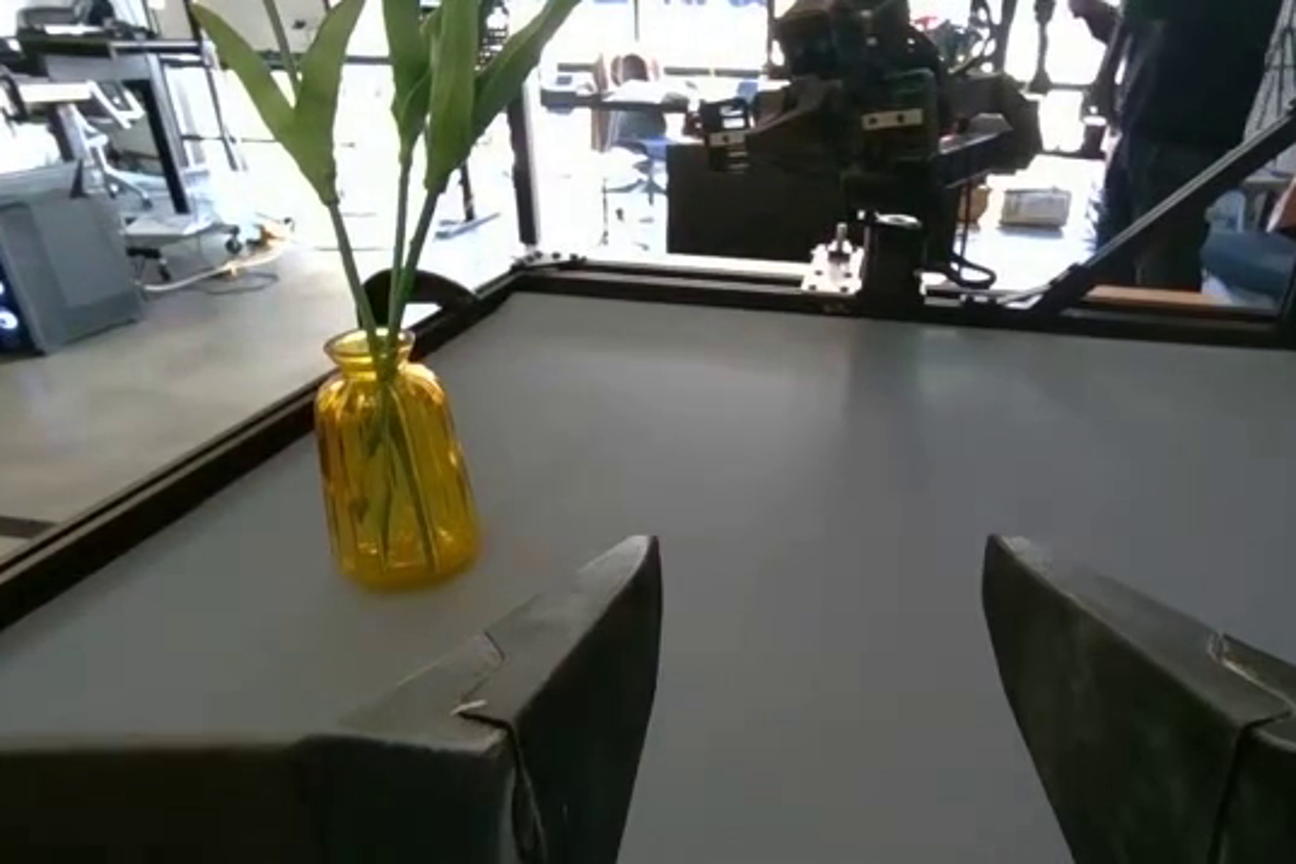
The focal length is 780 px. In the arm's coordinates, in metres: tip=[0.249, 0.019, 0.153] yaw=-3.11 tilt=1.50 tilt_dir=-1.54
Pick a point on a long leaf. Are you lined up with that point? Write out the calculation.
Long leaf: at (457, 47)
Spot straight below the gripper: below the picture
Error right in the picture ~ -0.116 m
Error up in the picture ~ 0.209 m
Picture right, in the arm's axes = (cos(yaw), sin(yaw)) = (cos(-3.11), sin(-3.11)) = (-1.000, -0.032)
Picture up, in the arm's axes = (-sin(yaw), cos(yaw)) = (0.032, -1.000)
Move = error right * picture right + error up * picture up = -0.116 * (-1.000, -0.032) + 0.209 * (0.032, -1.000) = (0.123, -0.205) m
Target = tip + move = (0.249, 0.019) + (0.123, -0.205) = (0.372, -0.186) m
Length of the move = sqrt(0.123**2 + (-0.205)**2) = 0.239 m
Lined up (within 0.02 m)? 0.239 >= 0.02, so no
